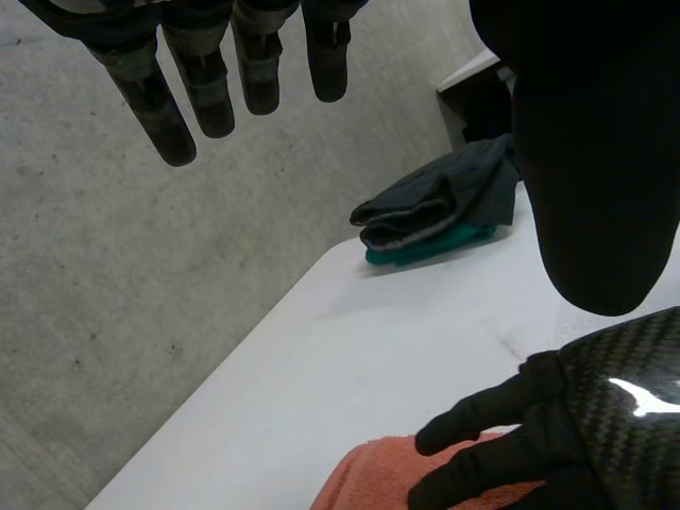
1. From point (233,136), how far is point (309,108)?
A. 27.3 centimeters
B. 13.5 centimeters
A. 27.3 centimeters
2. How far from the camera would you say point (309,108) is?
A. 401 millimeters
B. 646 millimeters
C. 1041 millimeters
C. 1041 millimeters
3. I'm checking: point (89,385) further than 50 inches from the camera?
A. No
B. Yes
A. No
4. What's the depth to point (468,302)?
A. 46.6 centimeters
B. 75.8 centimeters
A. 46.6 centimeters
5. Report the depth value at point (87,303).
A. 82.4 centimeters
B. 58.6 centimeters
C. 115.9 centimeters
B. 58.6 centimeters
